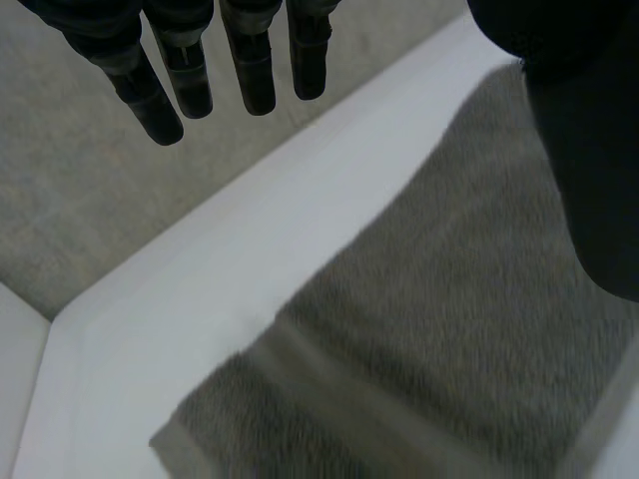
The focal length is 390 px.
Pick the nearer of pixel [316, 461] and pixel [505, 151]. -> Pixel [316, 461].
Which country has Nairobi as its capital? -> Kenya
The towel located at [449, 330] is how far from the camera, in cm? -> Approximately 20.9 centimetres.
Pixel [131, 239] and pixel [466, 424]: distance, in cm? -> Approximately 65.3 centimetres.
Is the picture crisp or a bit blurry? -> It is a bit blurry, with soft edges and grainy detail.
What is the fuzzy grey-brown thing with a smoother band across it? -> A towel
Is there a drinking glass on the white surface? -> No, there is no drinking glass on it.
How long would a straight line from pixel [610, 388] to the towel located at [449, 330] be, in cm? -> Approximately 7.2 centimetres.
